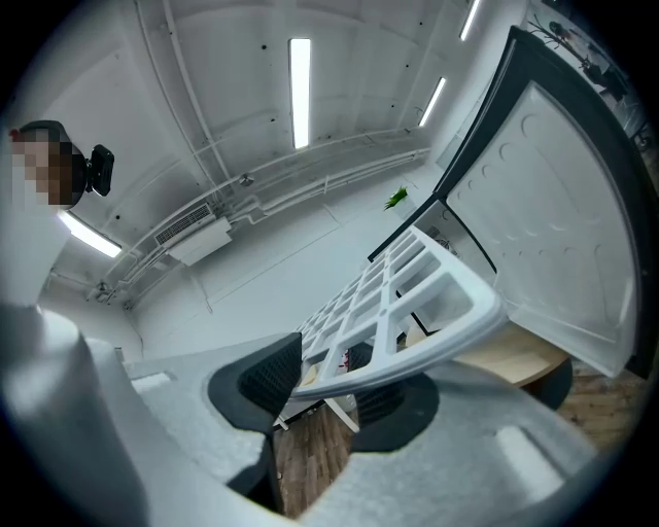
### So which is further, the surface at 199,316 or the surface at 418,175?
the surface at 418,175

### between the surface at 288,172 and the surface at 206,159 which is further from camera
the surface at 288,172

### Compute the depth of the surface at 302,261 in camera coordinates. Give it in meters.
about 2.5 m

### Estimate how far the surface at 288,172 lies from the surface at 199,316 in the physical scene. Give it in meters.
about 2.9 m

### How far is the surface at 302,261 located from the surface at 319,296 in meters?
about 0.6 m

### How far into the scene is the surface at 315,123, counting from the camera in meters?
about 2.4 m

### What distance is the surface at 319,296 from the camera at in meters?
about 2.4 m

